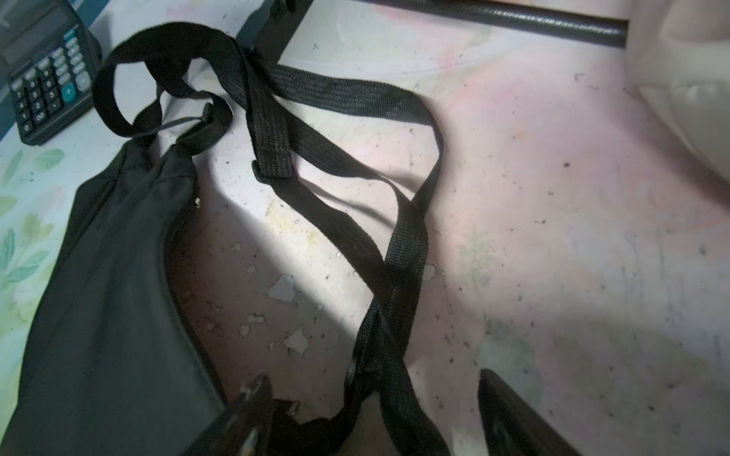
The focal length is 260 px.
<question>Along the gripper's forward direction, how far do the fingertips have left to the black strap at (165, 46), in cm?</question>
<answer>18.6</answer>
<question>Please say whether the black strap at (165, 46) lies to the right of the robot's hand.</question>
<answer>No.</answer>
